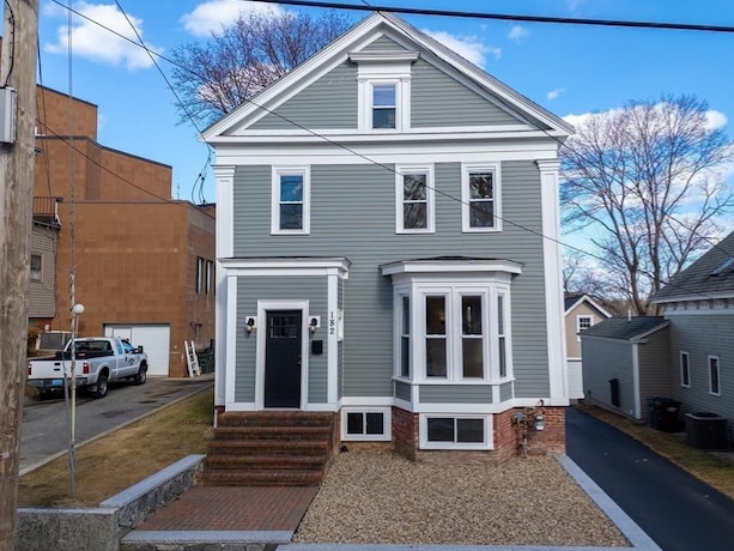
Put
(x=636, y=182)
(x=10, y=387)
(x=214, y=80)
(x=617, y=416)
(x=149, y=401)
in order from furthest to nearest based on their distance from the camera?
(x=636, y=182) → (x=214, y=80) → (x=617, y=416) → (x=149, y=401) → (x=10, y=387)

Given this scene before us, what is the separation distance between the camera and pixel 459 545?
674cm

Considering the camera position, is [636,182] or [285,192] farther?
[636,182]

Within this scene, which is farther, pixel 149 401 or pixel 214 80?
pixel 214 80

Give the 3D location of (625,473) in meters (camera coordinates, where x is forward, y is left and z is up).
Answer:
(11.89, -5.44, -4.17)

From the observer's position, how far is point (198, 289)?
25818mm

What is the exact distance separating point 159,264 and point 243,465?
50.9ft

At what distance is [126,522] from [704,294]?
52.3 feet

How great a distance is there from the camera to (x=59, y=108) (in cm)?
3464

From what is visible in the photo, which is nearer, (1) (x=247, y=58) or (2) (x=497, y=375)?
(2) (x=497, y=375)

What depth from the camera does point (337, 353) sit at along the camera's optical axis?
11663mm

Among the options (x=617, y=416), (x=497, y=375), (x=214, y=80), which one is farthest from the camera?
(x=214, y=80)

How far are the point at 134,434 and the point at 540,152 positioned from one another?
10852 millimetres

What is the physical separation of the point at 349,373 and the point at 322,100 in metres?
6.26

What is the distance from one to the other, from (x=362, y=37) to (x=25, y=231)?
9.80m

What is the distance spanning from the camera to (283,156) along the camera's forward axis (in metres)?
13.0

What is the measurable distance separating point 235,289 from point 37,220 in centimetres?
1615

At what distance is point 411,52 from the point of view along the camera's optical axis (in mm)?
12960

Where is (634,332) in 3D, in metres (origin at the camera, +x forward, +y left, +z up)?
(20.48, -9.71, -2.06)

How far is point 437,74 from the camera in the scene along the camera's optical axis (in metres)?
13.0

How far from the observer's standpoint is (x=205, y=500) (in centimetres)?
880

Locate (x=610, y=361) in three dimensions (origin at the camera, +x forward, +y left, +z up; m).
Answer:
(22.20, -9.57, -3.36)

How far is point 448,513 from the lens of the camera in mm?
8048
